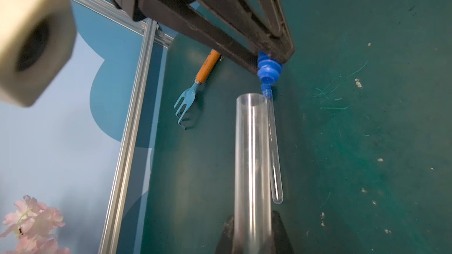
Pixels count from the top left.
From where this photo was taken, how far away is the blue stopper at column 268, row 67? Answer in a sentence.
The blue stopper at column 268, row 67 has a depth from the camera of 10.6 centimeters.
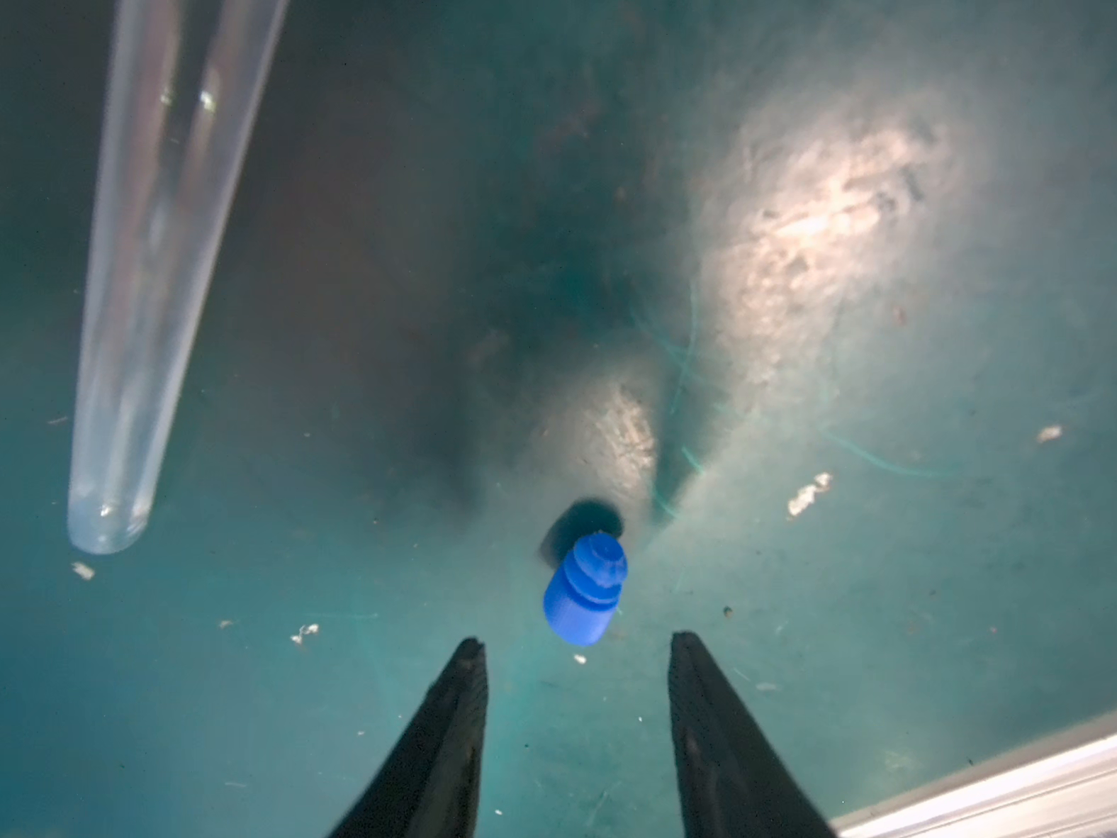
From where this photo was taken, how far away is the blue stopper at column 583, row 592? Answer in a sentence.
The blue stopper at column 583, row 592 has a depth from the camera of 9.9 centimeters.
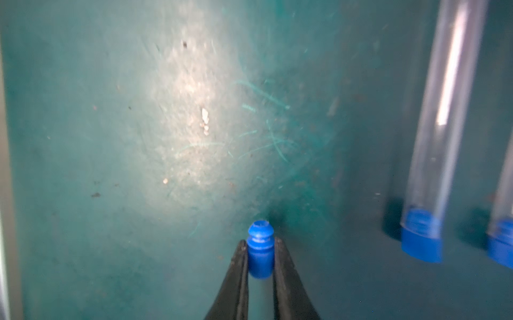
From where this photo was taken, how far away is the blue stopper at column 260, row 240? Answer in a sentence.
The blue stopper at column 260, row 240 has a depth from the camera of 8.6 centimeters.
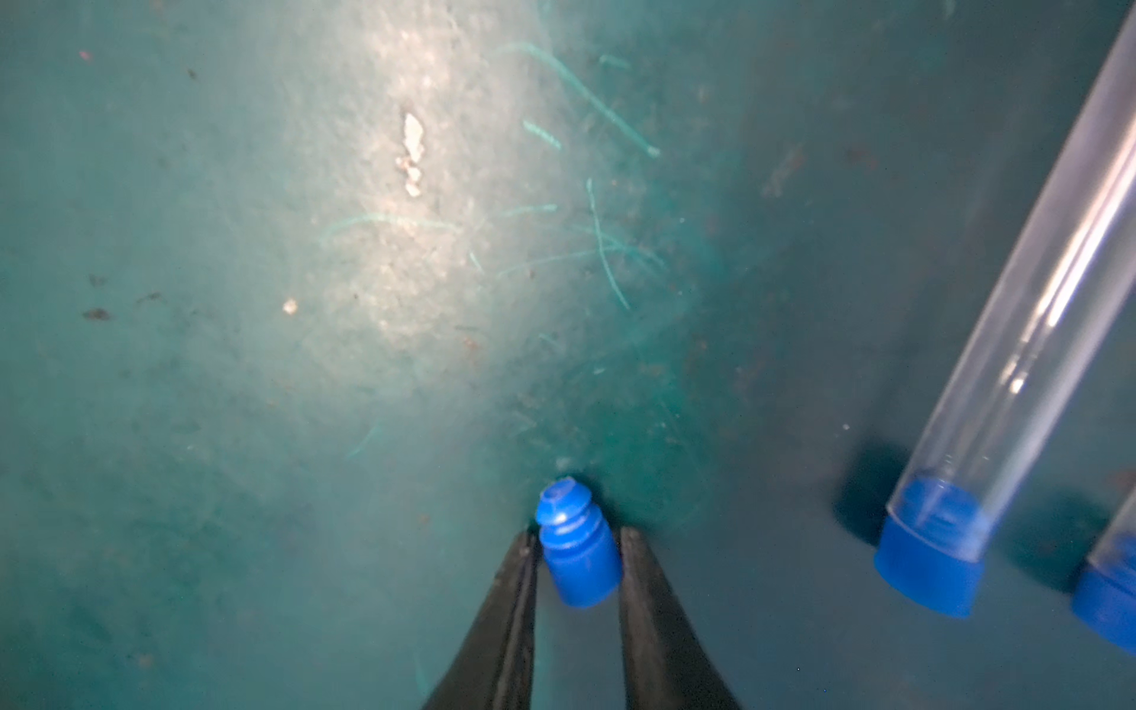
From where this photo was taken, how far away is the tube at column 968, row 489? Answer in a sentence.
The tube at column 968, row 489 has a depth from the camera of 8.7 centimeters.
